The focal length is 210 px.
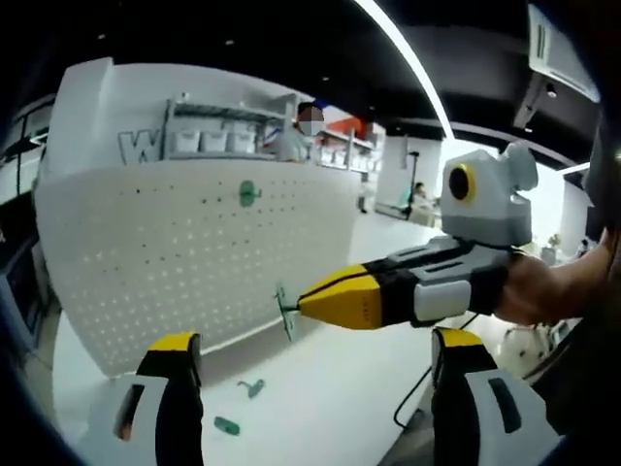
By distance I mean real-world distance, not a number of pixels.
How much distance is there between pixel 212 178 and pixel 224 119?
269.1 cm

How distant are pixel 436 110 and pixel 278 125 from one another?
2.77 meters

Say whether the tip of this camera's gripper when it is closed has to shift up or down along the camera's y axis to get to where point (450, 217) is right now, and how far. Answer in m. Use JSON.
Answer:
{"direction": "up", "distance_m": 0.066}

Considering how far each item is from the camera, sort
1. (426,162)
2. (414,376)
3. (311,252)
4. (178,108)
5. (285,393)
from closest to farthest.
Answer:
(285,393), (414,376), (311,252), (178,108), (426,162)

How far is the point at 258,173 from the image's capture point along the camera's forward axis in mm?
333

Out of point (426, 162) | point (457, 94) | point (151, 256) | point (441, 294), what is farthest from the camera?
point (426, 162)

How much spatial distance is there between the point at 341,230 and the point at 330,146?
342.4 cm

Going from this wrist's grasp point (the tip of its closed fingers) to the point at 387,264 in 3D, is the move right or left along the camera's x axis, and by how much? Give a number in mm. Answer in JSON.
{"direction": "right", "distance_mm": 55}

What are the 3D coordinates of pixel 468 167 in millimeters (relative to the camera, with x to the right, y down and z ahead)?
(102, -46, 102)

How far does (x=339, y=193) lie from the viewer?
0.51 meters

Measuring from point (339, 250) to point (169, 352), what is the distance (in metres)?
0.54

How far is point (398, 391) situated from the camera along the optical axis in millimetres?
296

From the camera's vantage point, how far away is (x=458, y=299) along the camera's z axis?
85mm

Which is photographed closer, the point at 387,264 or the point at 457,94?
the point at 387,264

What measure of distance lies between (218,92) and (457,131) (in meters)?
5.30

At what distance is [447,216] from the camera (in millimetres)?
139

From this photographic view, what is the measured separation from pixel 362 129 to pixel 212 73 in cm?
358.1

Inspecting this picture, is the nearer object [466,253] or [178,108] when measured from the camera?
[466,253]

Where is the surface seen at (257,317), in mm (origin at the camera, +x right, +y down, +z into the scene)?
(-125, 182, 430)

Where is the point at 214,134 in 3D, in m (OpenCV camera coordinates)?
(-1.025, -1.077, 1.794)

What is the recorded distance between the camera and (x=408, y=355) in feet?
1.28

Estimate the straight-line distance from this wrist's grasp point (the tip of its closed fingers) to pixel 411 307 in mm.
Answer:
63

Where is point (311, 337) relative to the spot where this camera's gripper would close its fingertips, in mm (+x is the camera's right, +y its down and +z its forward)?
(0, 184, 322)

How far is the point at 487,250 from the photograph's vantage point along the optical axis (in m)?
0.10

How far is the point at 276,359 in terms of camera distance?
1.213ft

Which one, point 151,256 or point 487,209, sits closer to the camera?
point 487,209

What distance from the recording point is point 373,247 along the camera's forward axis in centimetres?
107.9
